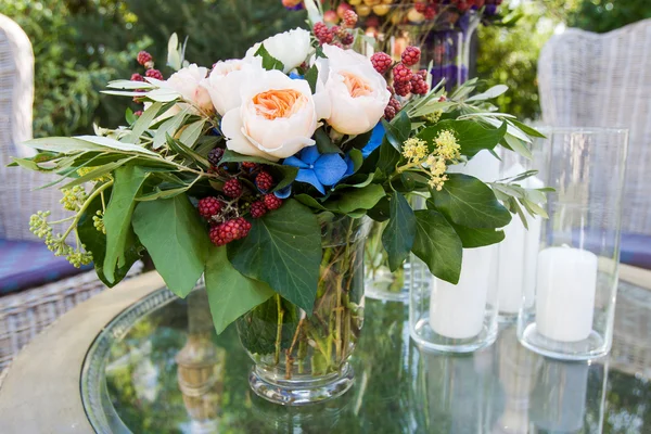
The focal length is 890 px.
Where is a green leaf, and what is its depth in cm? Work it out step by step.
Location: (120, 216)
Endpoints: (109, 281), (130, 166)
Size in pixels = sqrt((130 - 109)**2 + (281 - 166)**2) = 117 px
Real size ~ 9.4 cm
Distance from the camera = focal length * real size / size in pixels = 890 * 9.4 / 117 = 71.5 cm
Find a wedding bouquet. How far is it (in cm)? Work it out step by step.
Location: (282, 188)
Endpoints: (30, 222), (530, 175)
Size in pixels = sqrt((530 - 30)**2 + (222 - 175)**2) = 502 px
Real size ~ 42.8 cm
Distance from the camera = focal length * real size / size in pixels = 890 * 42.8 / 502 = 75.9 cm
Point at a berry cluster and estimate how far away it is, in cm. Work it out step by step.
Location: (237, 199)
Endpoints: (217, 244), (253, 163)
Size in pixels = sqrt((253 - 217)**2 + (244 - 163)**2) = 89 px
Real size ~ 7.5 cm
Distance from the camera = focal length * real size / size in pixels = 890 * 7.5 / 89 = 75.0 cm
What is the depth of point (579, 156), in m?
0.926
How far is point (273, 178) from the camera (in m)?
0.760
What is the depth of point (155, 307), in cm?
116.5
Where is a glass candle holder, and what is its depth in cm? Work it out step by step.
Location: (576, 247)
Endpoints: (563, 358), (594, 128)
Size in pixels = sqrt((594 - 563)**2 + (358 - 128)**2) = 232 px
Real size ~ 25.2 cm
Distance from the camera = focal length * real size / size in pixels = 890 * 25.2 / 232 = 96.7 cm
